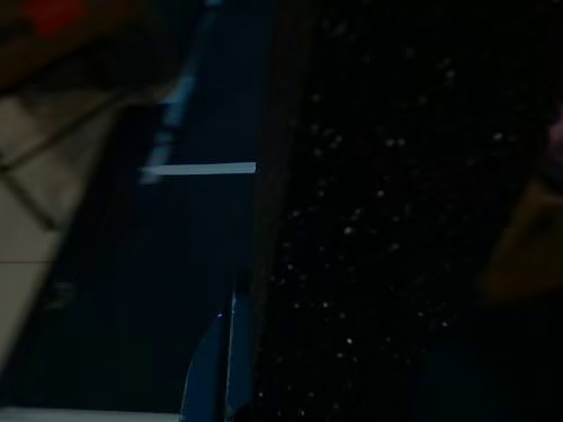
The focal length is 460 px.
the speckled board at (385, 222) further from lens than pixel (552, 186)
No
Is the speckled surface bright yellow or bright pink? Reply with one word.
Neither
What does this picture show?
A dim, close view shows a dark surface with pale specks beside a dark blue area crossed by a short light strip, with blurry objects around the edges.
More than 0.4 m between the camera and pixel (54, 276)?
Yes
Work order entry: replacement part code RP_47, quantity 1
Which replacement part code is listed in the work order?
The replacement part code listed is RP_47.
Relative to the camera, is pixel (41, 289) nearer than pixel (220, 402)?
No
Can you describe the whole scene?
The scene is poorly lit, with a black, white-flecked surface running down the middle and right and a dark blue area to its left. A short pale strip crosses the blue area, and pale floor shows at the far left. Blurry reddish and orange-brown shapes sit near the edges, and blue pointed shapes that may be gripper fingers poke in from the bottom.
